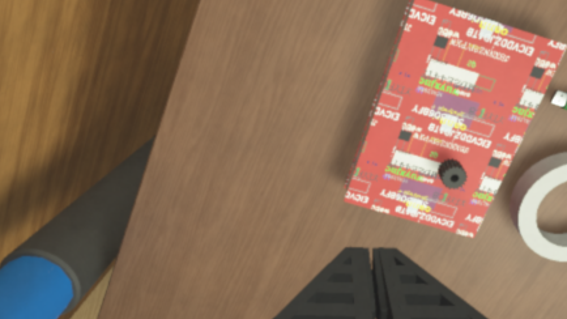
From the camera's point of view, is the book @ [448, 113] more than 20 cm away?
Yes.
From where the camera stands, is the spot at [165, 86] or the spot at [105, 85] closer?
The spot at [105, 85].
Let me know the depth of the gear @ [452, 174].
36.2 cm.
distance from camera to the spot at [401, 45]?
34.3 cm.
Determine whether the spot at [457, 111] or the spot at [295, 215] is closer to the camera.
The spot at [457, 111].
